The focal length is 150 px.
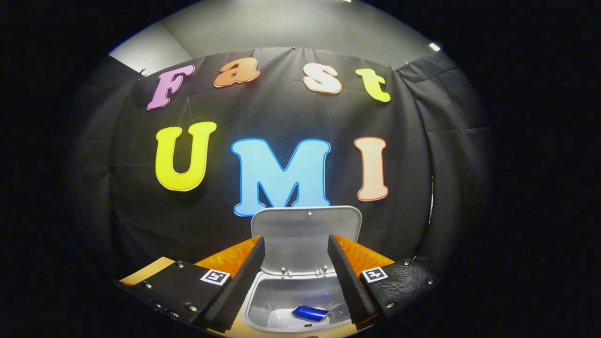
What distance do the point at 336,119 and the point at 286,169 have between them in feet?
1.022

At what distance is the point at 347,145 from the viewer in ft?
1.859

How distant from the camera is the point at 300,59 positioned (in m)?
0.573

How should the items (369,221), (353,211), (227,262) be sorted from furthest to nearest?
(369,221), (353,211), (227,262)

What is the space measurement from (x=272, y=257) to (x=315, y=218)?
0.447ft

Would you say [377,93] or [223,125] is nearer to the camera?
[223,125]

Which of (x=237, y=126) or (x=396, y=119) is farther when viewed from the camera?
(x=396, y=119)

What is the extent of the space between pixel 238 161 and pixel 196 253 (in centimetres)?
50.4

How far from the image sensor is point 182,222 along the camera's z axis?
44.4 centimetres

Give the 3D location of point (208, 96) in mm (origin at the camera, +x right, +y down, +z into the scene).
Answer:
(-395, -380, 487)

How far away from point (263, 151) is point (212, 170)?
205mm

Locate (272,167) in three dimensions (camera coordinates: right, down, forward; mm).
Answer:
(-91, -19, 514)

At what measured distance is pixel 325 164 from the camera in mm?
548

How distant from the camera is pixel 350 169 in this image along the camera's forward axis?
563mm

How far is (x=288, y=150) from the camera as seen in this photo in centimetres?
53.0

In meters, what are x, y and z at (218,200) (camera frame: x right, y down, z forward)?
(-0.289, 0.113, 0.479)

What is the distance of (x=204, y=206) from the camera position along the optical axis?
18.41 inches

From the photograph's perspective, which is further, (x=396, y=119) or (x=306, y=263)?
(x=396, y=119)

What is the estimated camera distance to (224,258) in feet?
0.298

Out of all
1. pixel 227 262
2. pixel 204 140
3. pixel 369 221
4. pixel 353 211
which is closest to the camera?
pixel 227 262

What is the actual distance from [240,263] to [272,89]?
66.1 cm

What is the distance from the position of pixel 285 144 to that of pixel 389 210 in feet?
1.851

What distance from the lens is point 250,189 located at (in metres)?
0.498
